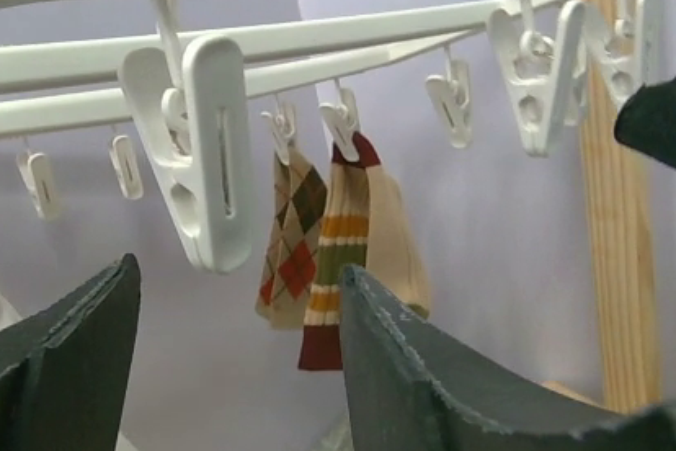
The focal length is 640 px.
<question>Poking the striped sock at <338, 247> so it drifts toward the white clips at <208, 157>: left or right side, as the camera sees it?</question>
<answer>right</answer>
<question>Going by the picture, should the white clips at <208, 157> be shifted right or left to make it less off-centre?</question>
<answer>right</answer>
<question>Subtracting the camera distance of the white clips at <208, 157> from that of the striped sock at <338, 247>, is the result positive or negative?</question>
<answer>positive</answer>
